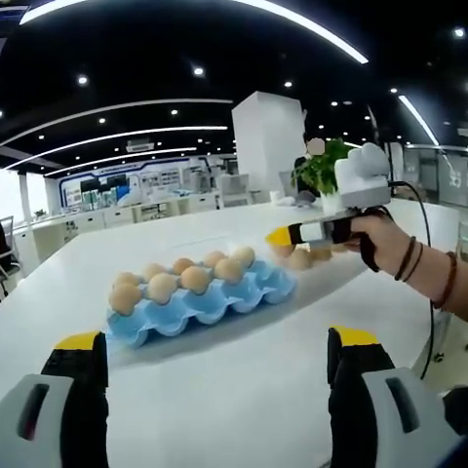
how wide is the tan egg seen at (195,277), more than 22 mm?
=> yes
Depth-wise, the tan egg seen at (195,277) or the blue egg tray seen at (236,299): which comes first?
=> the blue egg tray
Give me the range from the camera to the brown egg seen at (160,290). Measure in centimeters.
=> Approximately 24.5 cm.
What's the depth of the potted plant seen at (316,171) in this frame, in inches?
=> The camera is 31.6 in from the potted plant seen at (316,171).
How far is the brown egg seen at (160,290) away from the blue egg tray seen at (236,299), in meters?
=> About 0.094 m.
